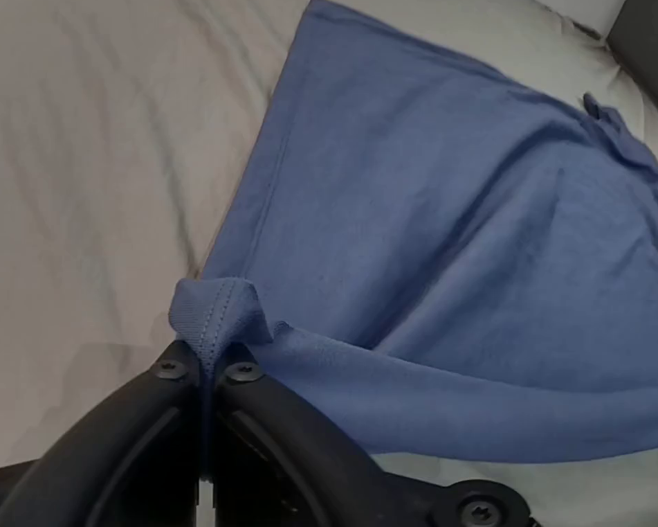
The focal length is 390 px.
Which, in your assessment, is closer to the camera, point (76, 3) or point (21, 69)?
point (21, 69)

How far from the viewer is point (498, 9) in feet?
2.515

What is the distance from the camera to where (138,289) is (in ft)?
0.583

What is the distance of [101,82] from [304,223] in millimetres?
185

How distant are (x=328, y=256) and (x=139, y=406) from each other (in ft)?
0.523

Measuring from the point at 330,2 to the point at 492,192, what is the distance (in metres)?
0.324

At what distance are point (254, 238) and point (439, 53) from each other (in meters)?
0.374

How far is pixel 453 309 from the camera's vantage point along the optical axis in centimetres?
22.4

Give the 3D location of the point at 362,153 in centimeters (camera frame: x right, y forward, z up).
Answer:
(2.7, 28.2, 7.8)

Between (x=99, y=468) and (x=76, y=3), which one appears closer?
(x=99, y=468)

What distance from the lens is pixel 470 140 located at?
33.6cm

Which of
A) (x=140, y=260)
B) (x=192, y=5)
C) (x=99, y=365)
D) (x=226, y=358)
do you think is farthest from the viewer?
(x=192, y=5)

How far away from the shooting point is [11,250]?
156 millimetres

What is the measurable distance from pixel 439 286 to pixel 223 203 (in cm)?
13.6

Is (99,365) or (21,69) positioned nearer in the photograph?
(99,365)

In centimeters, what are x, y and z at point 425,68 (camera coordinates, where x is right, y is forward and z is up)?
(11.9, 40.1, 20.7)

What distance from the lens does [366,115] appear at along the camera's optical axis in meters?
0.310

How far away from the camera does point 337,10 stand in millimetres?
422

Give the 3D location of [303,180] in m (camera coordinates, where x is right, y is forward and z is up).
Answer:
(-0.016, 0.250, 0.053)

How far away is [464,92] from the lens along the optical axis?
395 mm

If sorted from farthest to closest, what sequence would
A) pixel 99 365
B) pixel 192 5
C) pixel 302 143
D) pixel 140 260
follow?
pixel 192 5 → pixel 302 143 → pixel 140 260 → pixel 99 365

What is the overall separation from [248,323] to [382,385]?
0.058 metres

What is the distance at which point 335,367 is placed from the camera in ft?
0.451
